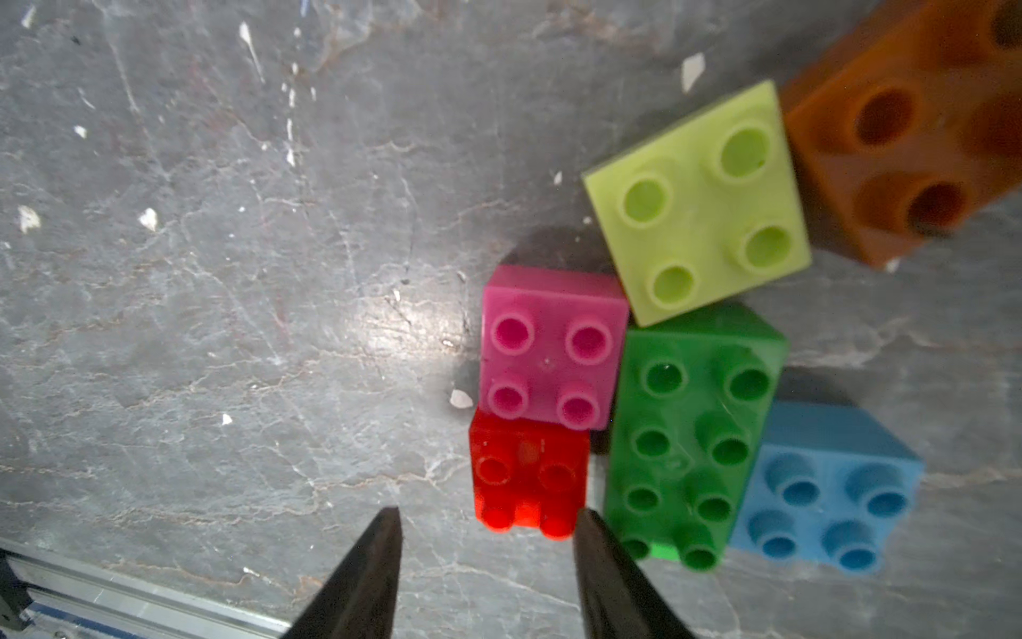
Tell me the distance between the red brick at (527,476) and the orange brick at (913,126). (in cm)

9.5 cm

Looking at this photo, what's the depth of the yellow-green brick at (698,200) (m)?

0.065 m

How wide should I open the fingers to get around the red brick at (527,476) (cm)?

3.0 cm

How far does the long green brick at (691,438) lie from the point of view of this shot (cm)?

8.2 cm

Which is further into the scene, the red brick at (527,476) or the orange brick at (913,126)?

The red brick

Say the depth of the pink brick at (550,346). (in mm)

81 mm

